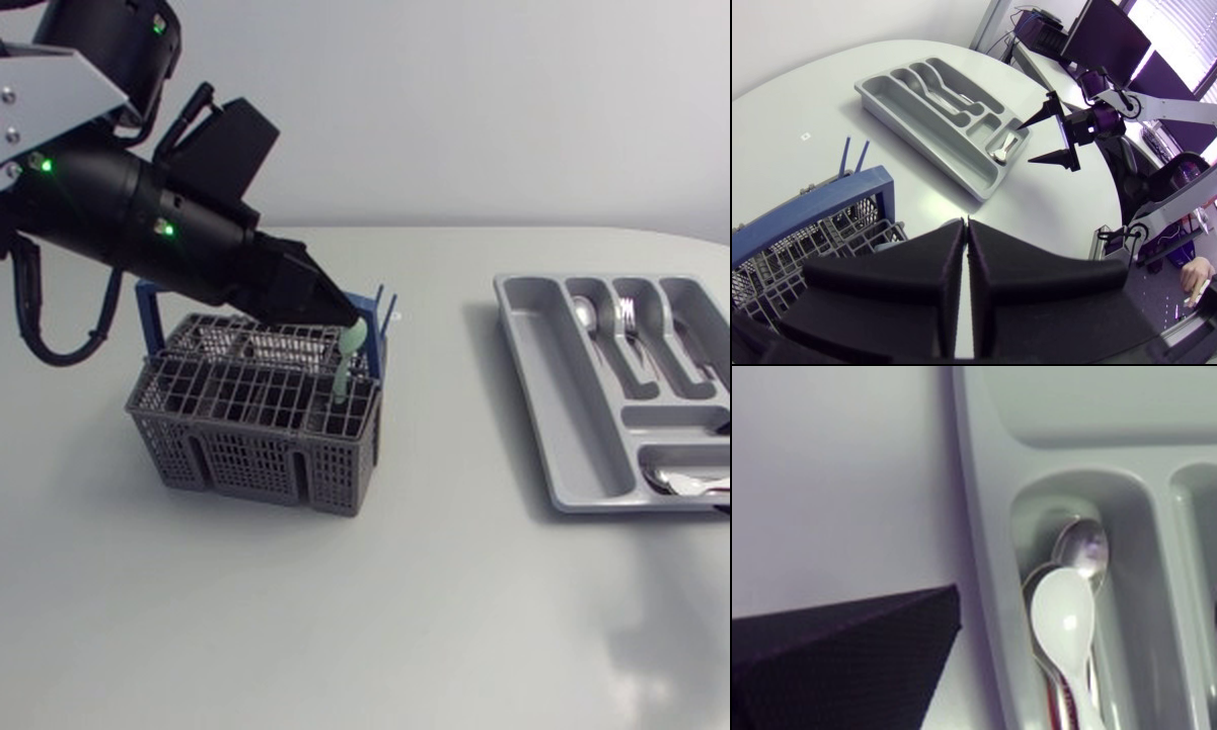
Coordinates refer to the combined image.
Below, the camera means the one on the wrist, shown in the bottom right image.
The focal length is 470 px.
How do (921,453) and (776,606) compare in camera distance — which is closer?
(776,606)

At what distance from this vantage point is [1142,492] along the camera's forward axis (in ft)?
0.555

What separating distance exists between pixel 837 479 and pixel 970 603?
7.0 centimetres

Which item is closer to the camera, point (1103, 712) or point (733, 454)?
point (733, 454)

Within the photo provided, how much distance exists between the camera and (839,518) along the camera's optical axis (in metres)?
0.171

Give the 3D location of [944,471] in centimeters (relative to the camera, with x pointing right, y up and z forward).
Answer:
(-1.3, 3.0, 18.7)

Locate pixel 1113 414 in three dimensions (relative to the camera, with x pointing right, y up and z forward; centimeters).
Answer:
(6.8, 6.6, 21.6)

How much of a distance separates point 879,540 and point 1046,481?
0.066m

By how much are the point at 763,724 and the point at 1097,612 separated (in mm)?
161

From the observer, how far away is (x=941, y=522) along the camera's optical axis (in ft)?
0.604

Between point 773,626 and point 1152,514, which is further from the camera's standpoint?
point 1152,514

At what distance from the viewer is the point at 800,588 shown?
0.536 feet

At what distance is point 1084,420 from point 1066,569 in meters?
0.079

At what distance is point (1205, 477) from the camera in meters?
0.187

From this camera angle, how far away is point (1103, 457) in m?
0.166

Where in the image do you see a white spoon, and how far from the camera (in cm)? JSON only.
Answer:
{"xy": [1069, 635], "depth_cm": 17.8}

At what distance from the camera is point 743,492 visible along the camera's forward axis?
0.526 ft

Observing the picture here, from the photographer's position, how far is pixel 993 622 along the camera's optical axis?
0.155 metres
